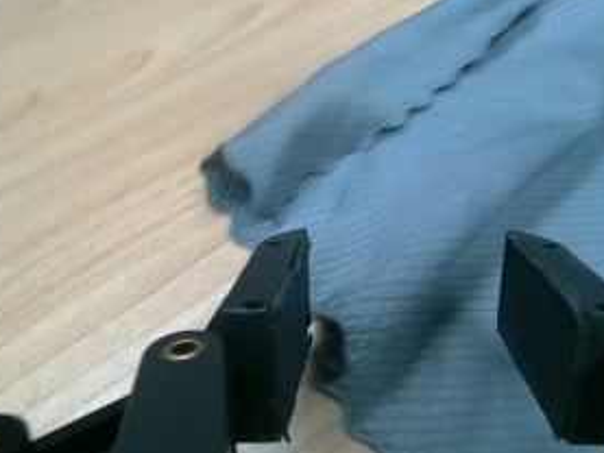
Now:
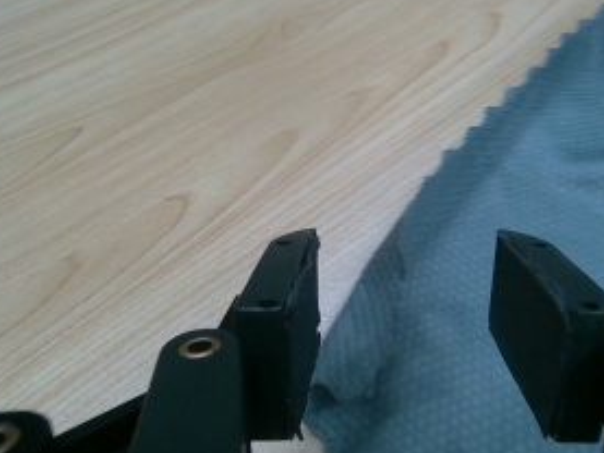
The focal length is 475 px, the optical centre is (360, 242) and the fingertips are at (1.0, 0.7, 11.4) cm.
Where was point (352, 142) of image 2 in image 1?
[312, 15]
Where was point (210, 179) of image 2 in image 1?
[173, 40]
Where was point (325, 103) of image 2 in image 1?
out of view
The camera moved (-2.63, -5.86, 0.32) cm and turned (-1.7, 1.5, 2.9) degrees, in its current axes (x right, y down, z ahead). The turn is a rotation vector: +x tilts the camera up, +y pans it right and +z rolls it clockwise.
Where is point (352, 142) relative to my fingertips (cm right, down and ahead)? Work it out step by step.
Same point in image 1: (312, 15)
Lens distortion: small
Without the rotation = (312, 15) rotated by (1.7, -1.5, -2.9) degrees = (287, 0)
Parallax in y = 0 - 142 = -142 px
Pixels from centre = 0 - 242 = -242 px
Depth = (focal length · move down - pixels from centre · move ahead) / parallax = (475 · (-5.86) - (-242) · 0.32) / (-142) = (-2783.5 - (-77.44)) / (-142) = -2706.06 / (-142) = 19.1 cm
Right of the camera = (x - centre x) · depth / focal length = (352 - 360) · 19.1 / 475 = -0.3 cm
Down from the camera = (y - centre y) · depth / focal length = (142 - 242) · 19.1 / 475 = -4.0 cm
Offset = (right, down, depth) - fingertips = (-0.3, -4.0, 19.1) - (1.0, 0.7, 11.4) = (-1.3, -4.7, 7.7) cm
Between the fingers? no
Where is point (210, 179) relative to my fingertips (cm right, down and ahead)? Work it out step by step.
Same point in image 1: (173, 40)
Lens distortion: small
Without the rotation = (173, 40) rotated by (1.7, -1.5, -2.9) degrees = (145, 31)
Parallax in y = 31 - 179 = -148 px
Pixels from centre = 31 - 242 = -211 px
Depth = (focal length · move down - pixels from centre · move ahead) / parallax = (475 · (-5.86) - (-211) · 0.32) / (-148) = (-2783.5 - (-67.52)) / (-148) = -2715.98 / (-148) = 18.4 cm
Right of the camera = (x - centre x) · depth / focal length = (210 - 360) · 18.4 / 475 = -5.8 cm
Down from the camera = (y - centre y) · depth / focal length = (179 - 242) · 18.4 / 475 = -2.4 cm
Offset = (right, down, depth) - fingertips = (-5.8, -2.4, 18.4) - (1.0, 0.7, 11.4) = (-6.8, -3.1, 7.0) cm
Between the fingers? no
